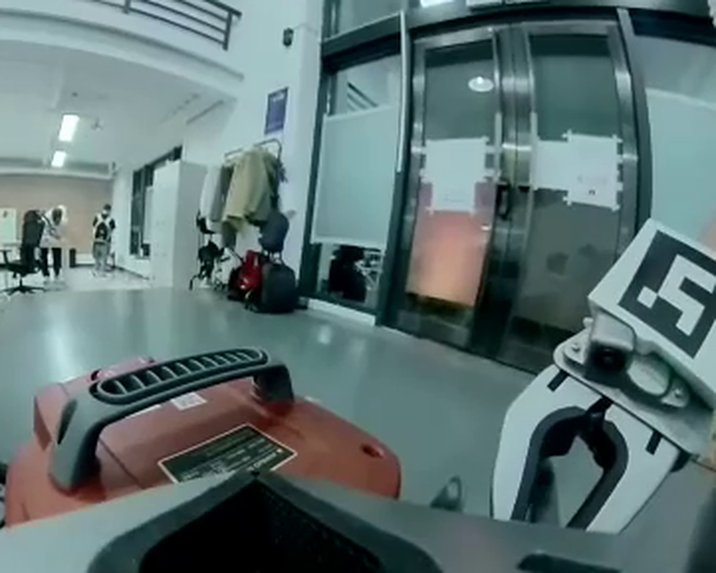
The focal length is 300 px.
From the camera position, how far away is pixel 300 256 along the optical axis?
302.8 centimetres

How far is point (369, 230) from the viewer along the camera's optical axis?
2.77 m

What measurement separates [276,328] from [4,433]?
5.569 feet

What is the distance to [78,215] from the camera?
184.46 inches

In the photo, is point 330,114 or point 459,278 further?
point 330,114

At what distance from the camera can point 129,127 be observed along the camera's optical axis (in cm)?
392.2

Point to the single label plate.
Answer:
[229, 453]

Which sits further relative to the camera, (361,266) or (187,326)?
(361,266)

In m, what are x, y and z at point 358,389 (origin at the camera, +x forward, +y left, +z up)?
(1.262, -0.014, -0.438)

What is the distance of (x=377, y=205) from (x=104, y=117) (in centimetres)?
452.3

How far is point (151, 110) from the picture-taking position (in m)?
3.48

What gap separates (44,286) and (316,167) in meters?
4.17

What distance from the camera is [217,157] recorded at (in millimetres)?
3439

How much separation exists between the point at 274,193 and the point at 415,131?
1.30 m

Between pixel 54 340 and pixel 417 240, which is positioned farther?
pixel 417 240

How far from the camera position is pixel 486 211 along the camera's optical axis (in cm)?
223.5

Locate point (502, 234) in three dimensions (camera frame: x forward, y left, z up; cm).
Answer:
(218.4, -102.8, 36.7)

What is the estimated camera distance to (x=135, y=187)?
526.9 centimetres
